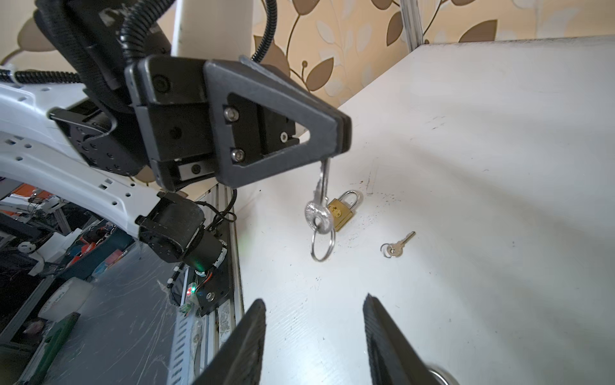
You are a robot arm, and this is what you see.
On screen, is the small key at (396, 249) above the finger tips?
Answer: yes
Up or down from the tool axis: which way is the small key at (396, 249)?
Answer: down
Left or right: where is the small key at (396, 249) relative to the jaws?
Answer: right
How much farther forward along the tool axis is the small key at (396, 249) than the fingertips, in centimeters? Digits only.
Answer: 15.2
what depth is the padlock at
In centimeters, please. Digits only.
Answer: 34.5
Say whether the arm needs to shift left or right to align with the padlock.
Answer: right
